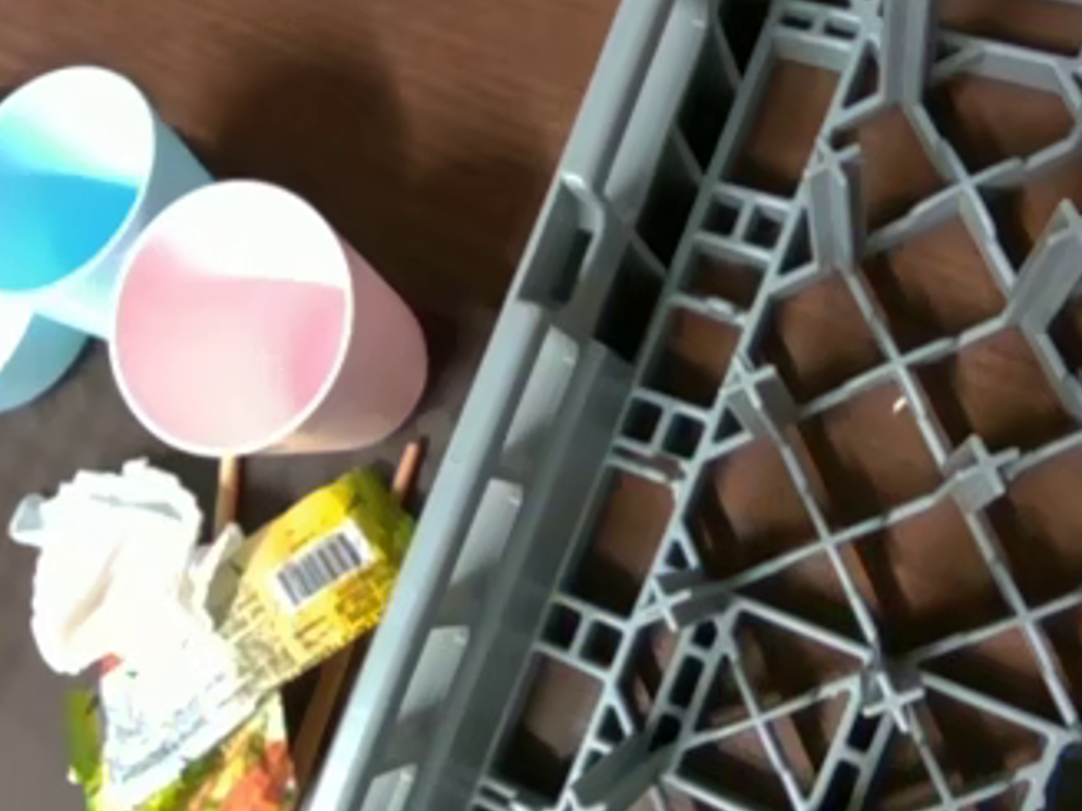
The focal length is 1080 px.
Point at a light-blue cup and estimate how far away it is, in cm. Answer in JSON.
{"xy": [77, 167], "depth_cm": 35.1}
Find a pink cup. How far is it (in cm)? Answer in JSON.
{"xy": [266, 349], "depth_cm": 33.9}
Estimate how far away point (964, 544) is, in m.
0.301
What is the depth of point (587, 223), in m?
0.265
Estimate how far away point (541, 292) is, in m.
0.262
